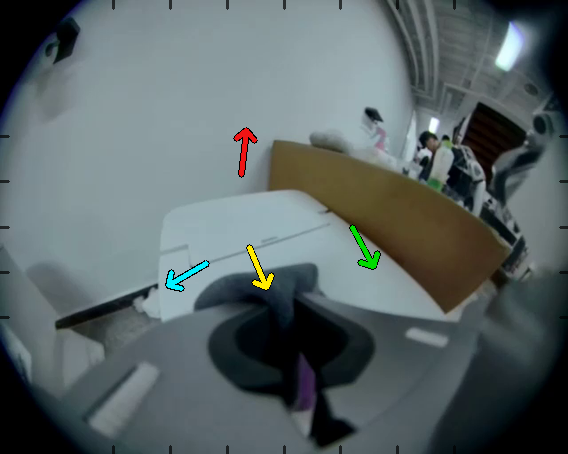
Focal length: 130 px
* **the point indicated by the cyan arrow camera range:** 0.135 m.
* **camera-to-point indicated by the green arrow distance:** 0.224 m.
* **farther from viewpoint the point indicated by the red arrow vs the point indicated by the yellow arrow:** The point indicated by the red arrow.
